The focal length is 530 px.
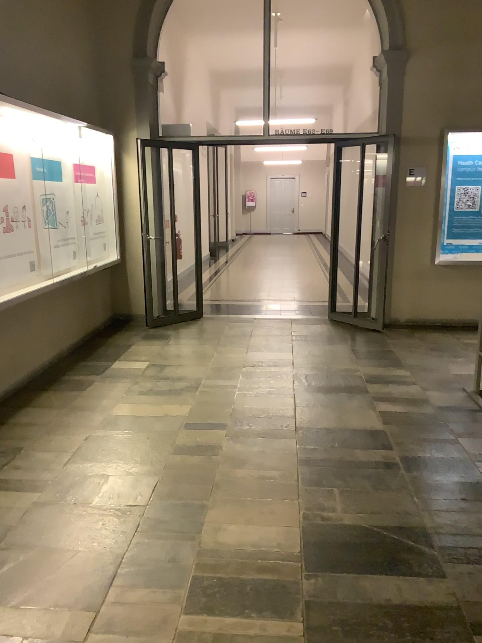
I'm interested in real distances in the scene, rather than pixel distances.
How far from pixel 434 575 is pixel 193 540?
1.02 meters

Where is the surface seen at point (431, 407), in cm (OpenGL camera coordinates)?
(139, -67, -387)

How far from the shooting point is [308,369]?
469 cm

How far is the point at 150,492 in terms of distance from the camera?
278cm

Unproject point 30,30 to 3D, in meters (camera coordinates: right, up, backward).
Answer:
(-1.68, 2.28, -4.28)

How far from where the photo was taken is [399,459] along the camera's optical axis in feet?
10.2

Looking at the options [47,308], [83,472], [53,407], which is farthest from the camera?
[47,308]

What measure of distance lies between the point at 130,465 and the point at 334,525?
1.22 meters

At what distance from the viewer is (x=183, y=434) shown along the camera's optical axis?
3465 millimetres

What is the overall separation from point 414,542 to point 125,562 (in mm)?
1257

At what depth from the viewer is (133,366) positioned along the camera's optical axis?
480cm

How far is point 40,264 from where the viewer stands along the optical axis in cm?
447

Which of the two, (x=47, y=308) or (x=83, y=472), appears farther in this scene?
(x=47, y=308)

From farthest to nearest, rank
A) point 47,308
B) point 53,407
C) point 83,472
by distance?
1. point 47,308
2. point 53,407
3. point 83,472

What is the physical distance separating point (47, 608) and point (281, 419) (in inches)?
78.6

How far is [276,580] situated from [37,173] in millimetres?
3622

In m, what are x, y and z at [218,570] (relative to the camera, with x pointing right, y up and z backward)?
(-0.09, -1.05, -2.20)

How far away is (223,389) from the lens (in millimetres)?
4254

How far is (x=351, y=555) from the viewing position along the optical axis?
2283 mm

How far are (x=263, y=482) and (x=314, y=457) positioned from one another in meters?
0.41

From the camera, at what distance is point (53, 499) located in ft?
8.89

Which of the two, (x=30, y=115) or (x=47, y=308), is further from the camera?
(x=47, y=308)
